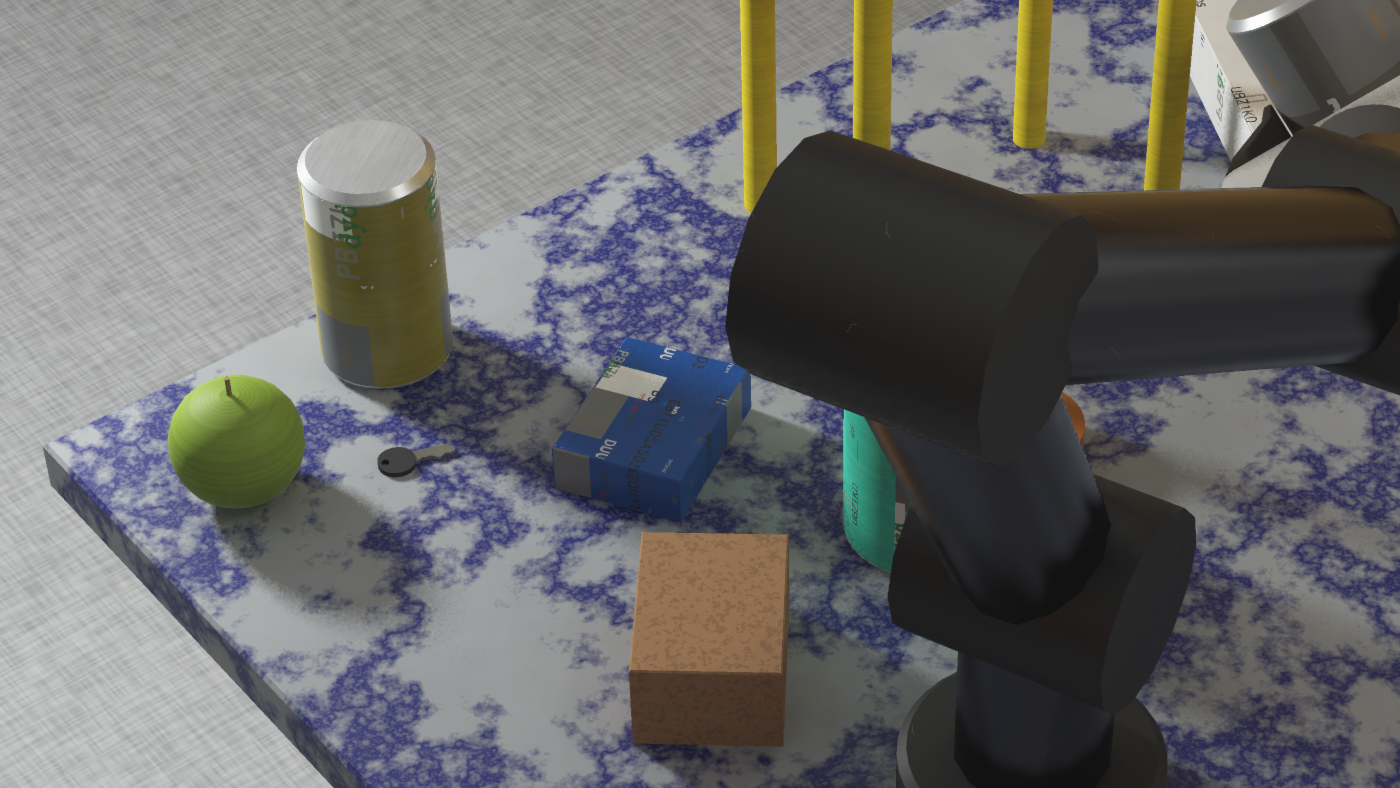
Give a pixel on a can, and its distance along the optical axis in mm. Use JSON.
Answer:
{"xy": [376, 253], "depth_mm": 1577}

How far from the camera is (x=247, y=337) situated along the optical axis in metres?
2.786

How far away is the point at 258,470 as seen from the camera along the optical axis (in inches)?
60.72

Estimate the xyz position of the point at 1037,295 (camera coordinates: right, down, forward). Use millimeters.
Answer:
(109, -32, 1072)

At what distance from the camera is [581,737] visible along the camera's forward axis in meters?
1.460

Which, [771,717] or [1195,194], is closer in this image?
[1195,194]

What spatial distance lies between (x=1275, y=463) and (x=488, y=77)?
1581 millimetres

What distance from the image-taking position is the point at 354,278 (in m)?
1.588

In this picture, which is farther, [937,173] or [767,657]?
[767,657]

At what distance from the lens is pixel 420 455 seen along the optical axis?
1.598m

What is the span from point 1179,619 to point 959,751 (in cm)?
16.6

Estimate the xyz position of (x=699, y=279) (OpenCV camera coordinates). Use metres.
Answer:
(0.000, -0.059, 1.697)

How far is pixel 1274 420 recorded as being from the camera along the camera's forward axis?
1605mm

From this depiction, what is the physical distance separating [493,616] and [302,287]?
1352 mm

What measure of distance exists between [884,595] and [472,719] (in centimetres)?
19.9

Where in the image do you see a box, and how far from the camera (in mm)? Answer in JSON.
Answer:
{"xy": [710, 639], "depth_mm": 1439}

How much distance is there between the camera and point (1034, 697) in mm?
1334

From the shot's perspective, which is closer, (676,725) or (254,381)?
(676,725)

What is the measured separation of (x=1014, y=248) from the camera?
1.058 meters
